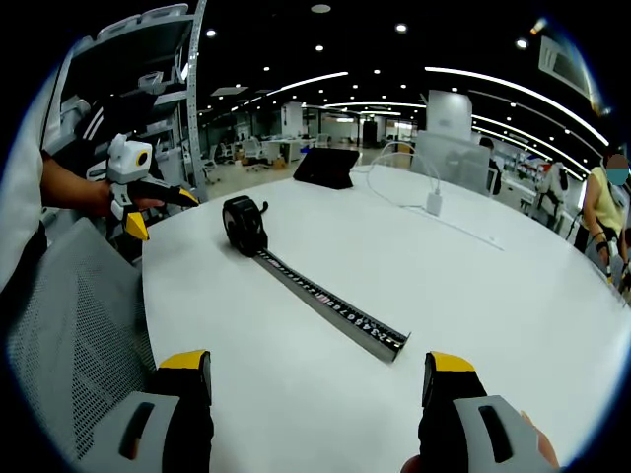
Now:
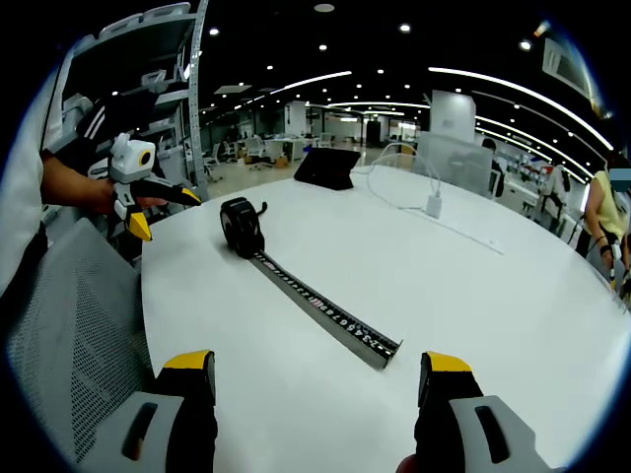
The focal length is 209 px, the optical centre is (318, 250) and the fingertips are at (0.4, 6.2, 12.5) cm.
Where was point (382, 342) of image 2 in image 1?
[391, 335]
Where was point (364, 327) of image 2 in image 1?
[372, 321]
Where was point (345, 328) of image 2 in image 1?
[353, 322]
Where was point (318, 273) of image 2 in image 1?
[323, 269]
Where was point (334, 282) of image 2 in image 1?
[339, 278]
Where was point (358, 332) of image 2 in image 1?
[366, 326]
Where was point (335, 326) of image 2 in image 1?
[343, 321]
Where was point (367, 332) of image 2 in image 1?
[375, 326]
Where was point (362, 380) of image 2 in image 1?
[368, 375]
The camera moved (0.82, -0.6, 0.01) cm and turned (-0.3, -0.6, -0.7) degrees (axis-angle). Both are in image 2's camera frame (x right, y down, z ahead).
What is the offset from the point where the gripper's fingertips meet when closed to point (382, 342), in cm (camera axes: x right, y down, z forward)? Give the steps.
Match in image 1: (391, 335)
Lens distortion: small
Without the rotation = (391, 335) rotated by (0.3, 0.6, 0.7) degrees = (392, 335)
Shift in x = 392 − 382 = 10 px
Pixels from centre = 392 − 318 = 74 px
Depth = (focal length × move right − pixels from centre × move ahead) / shift = (209 × 0.82 − 74 × 0.01) / 10 = (171.38 − 0.74) / 10 = 170.64 / 10 = 17.1 cm
Right of the camera ≈ 5.8 cm
Down from the camera ≈ 8.4 cm
From the fingertips = (right, down, depth) − fingertips = (5.8, 8.4, 17.1) − (0.4, 6.2, 12.5) = (5.4, 2.2, 4.6) cm
Is that point where the fingertips would close? no
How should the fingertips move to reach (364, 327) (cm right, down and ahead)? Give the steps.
Match in image 1: (372, 321)
Lens distortion: small
Without the rotation = (372, 321) rotated by (0.3, 0.6, 0.7) degrees = (373, 321)
Shift in x = 373 − 364 = 9 px, too small to triangulate
Depth ≈ 19.4 cm
Right of the camera ≈ 4.5 cm
Down from the camera ≈ 7.7 cm
From the fingertips = (right, down, depth) − fingertips = (4.5, 7.7, 19.4) − (0.4, 6.2, 12.5) = (4.1, 1.5, 6.9) cm
Is that point where the fingertips would close? no
